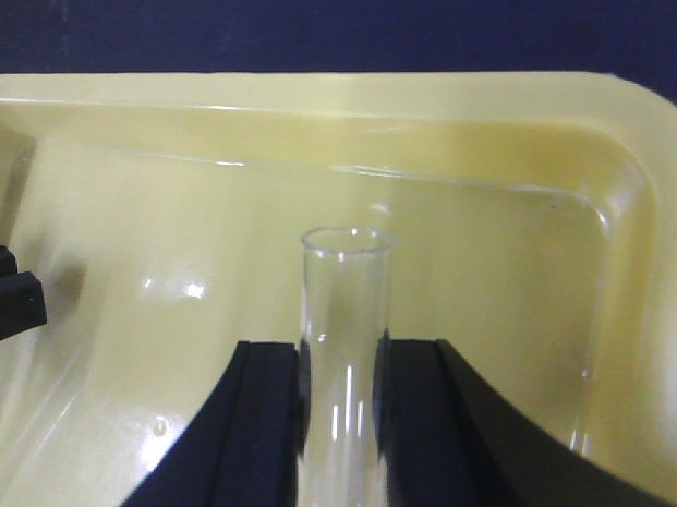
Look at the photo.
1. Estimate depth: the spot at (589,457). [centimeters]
13.8 cm
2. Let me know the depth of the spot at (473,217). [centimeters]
16.7 cm
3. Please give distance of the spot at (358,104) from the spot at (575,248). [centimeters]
7.4 cm
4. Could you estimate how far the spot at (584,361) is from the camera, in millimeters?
148 mm
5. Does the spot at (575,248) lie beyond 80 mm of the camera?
Yes
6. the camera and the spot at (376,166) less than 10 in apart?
Yes
